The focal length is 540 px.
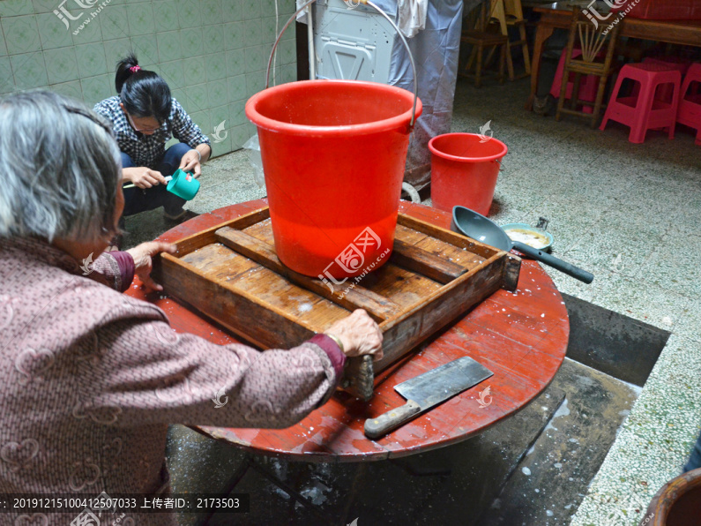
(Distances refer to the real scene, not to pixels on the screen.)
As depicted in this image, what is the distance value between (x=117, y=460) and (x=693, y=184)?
4867mm

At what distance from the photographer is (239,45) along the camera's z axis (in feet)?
15.4

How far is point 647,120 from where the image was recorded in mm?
5296

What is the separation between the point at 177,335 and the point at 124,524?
0.44 metres

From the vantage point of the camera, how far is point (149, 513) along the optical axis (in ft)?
3.85

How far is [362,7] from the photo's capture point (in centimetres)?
356

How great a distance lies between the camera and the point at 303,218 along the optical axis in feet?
5.01

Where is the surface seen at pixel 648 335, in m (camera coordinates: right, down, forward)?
(1.53, 0.37, 2.78)

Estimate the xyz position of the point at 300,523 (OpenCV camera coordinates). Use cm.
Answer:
(-18, 94, 196)

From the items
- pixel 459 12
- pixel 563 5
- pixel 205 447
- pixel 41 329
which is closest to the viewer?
pixel 41 329

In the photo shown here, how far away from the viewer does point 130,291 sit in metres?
1.70

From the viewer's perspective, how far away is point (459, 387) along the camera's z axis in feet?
4.42

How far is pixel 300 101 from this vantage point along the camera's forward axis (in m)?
1.74

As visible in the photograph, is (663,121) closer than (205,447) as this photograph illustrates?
No

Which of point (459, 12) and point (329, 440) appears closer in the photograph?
point (329, 440)

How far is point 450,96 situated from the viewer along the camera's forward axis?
404 cm

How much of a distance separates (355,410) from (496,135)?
15.6ft

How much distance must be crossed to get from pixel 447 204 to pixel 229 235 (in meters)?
2.31

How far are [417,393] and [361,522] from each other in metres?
0.89

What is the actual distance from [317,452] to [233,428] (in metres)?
0.19

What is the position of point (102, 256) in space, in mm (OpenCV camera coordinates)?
(-715, -19, 1569)

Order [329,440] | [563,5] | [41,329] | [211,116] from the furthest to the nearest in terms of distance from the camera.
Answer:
[563,5], [211,116], [329,440], [41,329]

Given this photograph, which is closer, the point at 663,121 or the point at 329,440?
the point at 329,440
